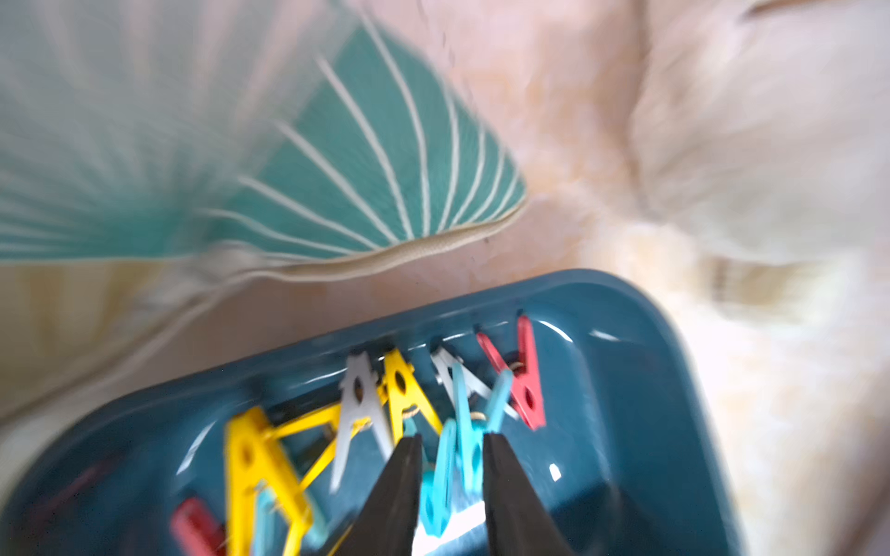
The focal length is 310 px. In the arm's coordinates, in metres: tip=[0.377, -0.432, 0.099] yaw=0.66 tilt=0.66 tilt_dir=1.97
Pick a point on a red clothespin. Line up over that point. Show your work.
Red clothespin: at (526, 394)
Where the gripper would land: (422, 402)
Error right in the image ≈ 0.060 m
Error up in the image ≈ 0.000 m
Image right, in the arm's axes = (cos(yaw), sin(yaw)) = (cos(0.66), sin(0.66)) = (0.790, 0.613)
Image up, in the arm's axes = (-sin(yaw), cos(yaw)) = (-0.613, 0.790)
Move = error right × image right + error up × image up = 0.060 × (0.790, 0.613) + 0.000 × (-0.613, 0.790) = (0.047, 0.037) m
New position = tip + move = (0.377, -0.432) + (0.047, 0.037) = (0.424, -0.395) m
Distance to move = √(0.047² + 0.037²) = 0.060 m
Lined up to begin with (within 0.02 m)? 0.060 ≥ 0.02, so no
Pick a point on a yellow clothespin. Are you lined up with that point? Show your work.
Yellow clothespin: at (406, 394)
Where the gripper would land: (422, 402)
Error right in the image ≈ -0.009 m
Error up in the image ≈ 0.003 m
Image right, in the arm's axes = (cos(yaw), sin(yaw)) = (cos(0.66), sin(0.66)) = (0.790, 0.613)
Image up, in the arm's axes = (-sin(yaw), cos(yaw)) = (-0.613, 0.790)
Move = error right × image right + error up × image up = -0.009 × (0.790, 0.613) + 0.003 × (-0.613, 0.790) = (-0.009, -0.003) m
New position = tip + move = (0.377, -0.432) + (-0.009, -0.003) = (0.368, -0.435) m
Distance to move = √((-0.009)² + (-0.003)²) = 0.009 m
Lined up (within 0.02 m)? 0.009 < 0.02, so yes
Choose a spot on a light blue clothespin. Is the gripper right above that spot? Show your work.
Light blue clothespin: at (471, 429)
Where the gripper would land: (422, 402)
Error right in the image ≈ 0.022 m
Error up in the image ≈ -0.011 m
Image right, in the arm's axes = (cos(yaw), sin(yaw)) = (cos(0.66), sin(0.66)) = (0.790, 0.613)
Image up, in the arm's axes = (-sin(yaw), cos(yaw)) = (-0.613, 0.790)
Move = error right × image right + error up × image up = 0.022 × (0.790, 0.613) + (-0.011) × (-0.613, 0.790) = (0.024, 0.005) m
New position = tip + move = (0.377, -0.432) + (0.024, 0.005) = (0.401, -0.427) m
Distance to move = √(0.024² + 0.005²) = 0.025 m
Lined up (within 0.02 m)? 0.025 ≥ 0.02, so no
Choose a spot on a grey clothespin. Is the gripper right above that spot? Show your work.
Grey clothespin: at (357, 410)
Where the gripper would land: (422, 402)
Error right in the image ≈ -0.033 m
Error up in the image ≈ 0.000 m
Image right, in the arm's axes = (cos(yaw), sin(yaw)) = (cos(0.66), sin(0.66)) = (0.790, 0.613)
Image up, in the arm's axes = (-sin(yaw), cos(yaw)) = (-0.613, 0.790)
Move = error right × image right + error up × image up = -0.033 × (0.790, 0.613) + 0.000 × (-0.613, 0.790) = (-0.026, -0.020) m
New position = tip + move = (0.377, -0.432) + (-0.026, -0.020) = (0.351, -0.452) m
Distance to move = √((-0.026)² + (-0.020)²) = 0.033 m
Lined up (within 0.02 m)? 0.033 ≥ 0.02, so no
